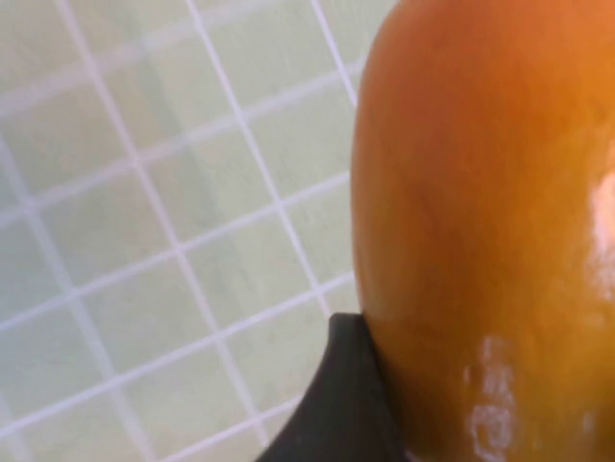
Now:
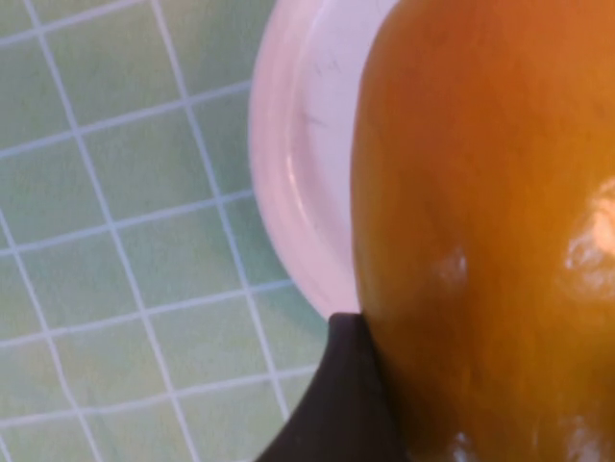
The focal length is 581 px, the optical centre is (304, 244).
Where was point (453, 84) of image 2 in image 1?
moved
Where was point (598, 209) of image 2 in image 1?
moved
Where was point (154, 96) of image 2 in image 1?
out of view
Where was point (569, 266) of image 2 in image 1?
moved
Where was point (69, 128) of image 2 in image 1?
out of view
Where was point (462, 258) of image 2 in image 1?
moved
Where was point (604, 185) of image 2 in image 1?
moved
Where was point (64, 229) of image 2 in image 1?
out of view
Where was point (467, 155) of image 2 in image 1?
moved
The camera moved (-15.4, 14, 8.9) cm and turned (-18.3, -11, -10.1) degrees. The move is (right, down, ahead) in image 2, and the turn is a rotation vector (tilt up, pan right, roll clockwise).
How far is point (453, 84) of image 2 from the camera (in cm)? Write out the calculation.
Match in image 1: it moved, so can't triangulate
Depth ≈ 8.4 cm
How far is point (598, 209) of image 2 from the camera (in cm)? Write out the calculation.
Match in image 1: it moved, so can't triangulate
Depth ≈ 7.6 cm
